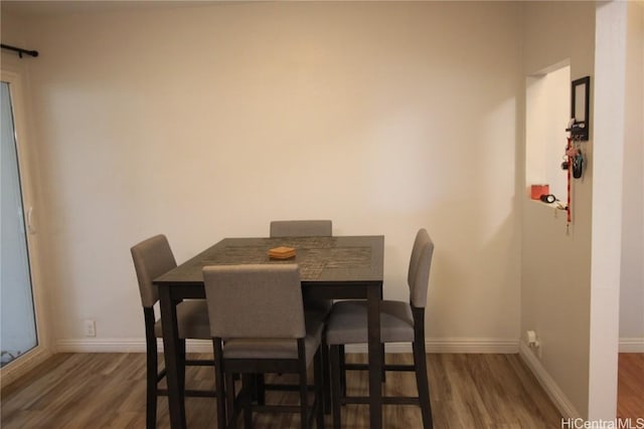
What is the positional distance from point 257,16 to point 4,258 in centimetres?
243

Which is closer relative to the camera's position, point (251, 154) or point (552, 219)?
point (552, 219)

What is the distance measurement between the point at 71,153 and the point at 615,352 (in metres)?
3.69

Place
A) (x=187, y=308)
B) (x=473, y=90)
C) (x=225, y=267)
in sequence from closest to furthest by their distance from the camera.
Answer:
1. (x=225, y=267)
2. (x=187, y=308)
3. (x=473, y=90)

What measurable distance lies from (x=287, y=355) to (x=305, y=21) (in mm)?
2316

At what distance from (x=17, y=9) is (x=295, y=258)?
2649 millimetres

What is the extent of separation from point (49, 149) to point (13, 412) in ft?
6.04

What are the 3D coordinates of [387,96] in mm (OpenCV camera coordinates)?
(453, -809, 3650)

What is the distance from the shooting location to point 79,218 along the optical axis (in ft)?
13.0

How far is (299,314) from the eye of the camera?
92.0 inches

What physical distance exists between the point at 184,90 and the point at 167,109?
182mm

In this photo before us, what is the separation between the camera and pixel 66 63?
3.85 metres

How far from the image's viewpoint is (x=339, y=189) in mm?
3750

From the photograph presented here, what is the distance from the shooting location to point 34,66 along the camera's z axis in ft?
12.7

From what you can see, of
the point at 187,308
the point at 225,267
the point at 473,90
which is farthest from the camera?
the point at 473,90

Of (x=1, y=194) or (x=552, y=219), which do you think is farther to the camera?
(x=1, y=194)

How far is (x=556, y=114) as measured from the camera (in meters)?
3.49

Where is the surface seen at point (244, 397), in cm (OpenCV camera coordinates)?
(-39, 91, 264)

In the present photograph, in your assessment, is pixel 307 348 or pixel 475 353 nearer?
pixel 307 348

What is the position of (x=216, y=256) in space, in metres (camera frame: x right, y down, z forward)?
(-0.60, 0.24, 3.03)

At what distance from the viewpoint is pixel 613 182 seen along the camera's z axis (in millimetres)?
2412

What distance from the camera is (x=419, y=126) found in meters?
3.65

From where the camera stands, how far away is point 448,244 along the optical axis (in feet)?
12.3
